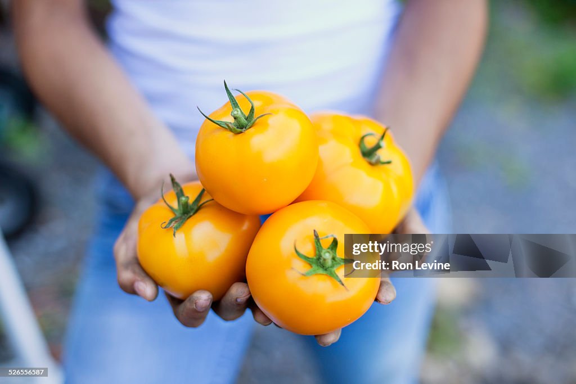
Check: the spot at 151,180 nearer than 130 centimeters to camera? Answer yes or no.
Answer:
Yes
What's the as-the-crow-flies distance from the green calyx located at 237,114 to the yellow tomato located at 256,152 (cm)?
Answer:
2.8 centimeters
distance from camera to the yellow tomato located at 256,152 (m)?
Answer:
0.532 meters
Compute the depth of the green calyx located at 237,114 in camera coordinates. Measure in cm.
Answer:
53.1 centimeters
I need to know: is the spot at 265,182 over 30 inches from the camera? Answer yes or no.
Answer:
No
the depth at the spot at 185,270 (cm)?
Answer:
57.1 centimeters
